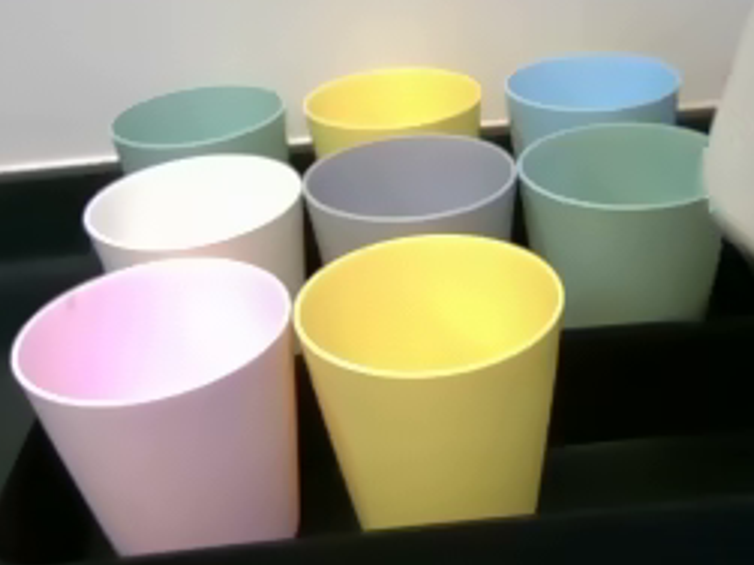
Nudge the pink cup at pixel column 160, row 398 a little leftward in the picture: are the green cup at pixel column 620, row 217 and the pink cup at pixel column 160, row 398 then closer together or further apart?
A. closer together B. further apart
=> B
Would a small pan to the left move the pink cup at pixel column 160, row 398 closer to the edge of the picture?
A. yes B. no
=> B
